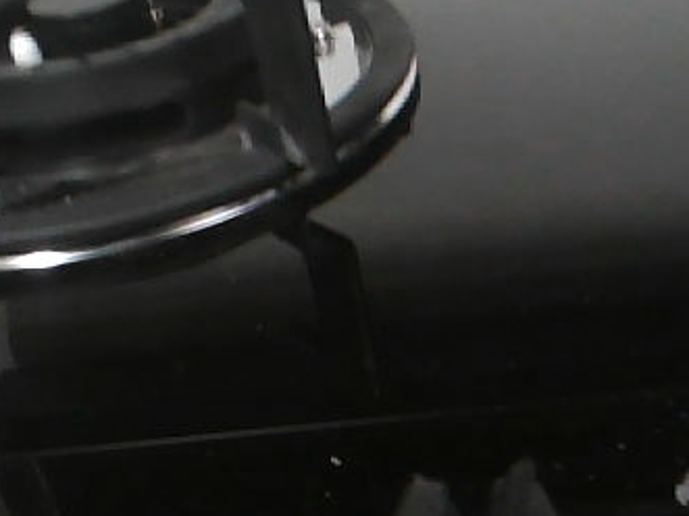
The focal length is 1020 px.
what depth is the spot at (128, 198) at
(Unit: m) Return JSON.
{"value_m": 0.257}
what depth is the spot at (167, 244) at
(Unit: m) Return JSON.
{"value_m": 0.256}
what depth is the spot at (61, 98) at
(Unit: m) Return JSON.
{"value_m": 0.277}
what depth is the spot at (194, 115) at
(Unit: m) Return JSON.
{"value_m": 0.286}
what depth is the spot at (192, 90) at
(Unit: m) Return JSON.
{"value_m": 0.284}
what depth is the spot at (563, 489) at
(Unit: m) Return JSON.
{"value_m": 0.164}
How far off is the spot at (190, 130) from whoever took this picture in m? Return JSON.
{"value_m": 0.285}
